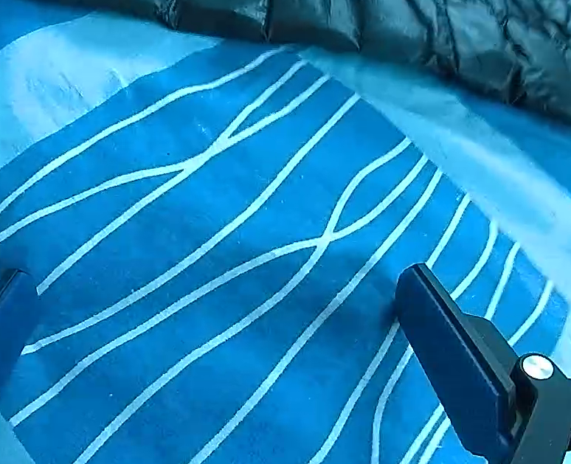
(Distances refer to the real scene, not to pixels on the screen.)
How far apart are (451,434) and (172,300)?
0.080m

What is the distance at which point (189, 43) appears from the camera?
14.7 cm

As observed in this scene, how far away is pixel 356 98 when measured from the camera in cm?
15.1

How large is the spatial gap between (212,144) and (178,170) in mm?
14

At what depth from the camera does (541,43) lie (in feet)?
0.581

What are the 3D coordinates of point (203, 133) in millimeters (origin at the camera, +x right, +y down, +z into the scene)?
(-24, -29, 131)

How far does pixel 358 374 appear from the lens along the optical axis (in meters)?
0.109

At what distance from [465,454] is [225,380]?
67 millimetres

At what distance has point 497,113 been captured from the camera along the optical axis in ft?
0.544

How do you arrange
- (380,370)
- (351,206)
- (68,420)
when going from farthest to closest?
1. (351,206)
2. (380,370)
3. (68,420)

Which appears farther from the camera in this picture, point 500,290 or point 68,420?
point 500,290

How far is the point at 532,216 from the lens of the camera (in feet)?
0.472

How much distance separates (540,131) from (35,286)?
0.190m

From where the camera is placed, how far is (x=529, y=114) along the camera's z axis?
0.172 meters

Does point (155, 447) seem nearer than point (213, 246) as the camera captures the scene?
Yes

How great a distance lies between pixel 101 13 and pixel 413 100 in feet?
0.397

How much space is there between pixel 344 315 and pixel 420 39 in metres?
0.112

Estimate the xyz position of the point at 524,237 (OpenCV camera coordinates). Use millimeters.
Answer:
(81, 5, 139)

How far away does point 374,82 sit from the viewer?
15.7cm

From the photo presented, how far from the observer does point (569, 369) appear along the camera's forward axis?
0.121 meters

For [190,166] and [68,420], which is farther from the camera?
[190,166]

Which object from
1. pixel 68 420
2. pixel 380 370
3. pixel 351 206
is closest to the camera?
pixel 68 420

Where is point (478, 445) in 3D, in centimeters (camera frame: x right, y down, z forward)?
(3.8, 4.2, 7.5)
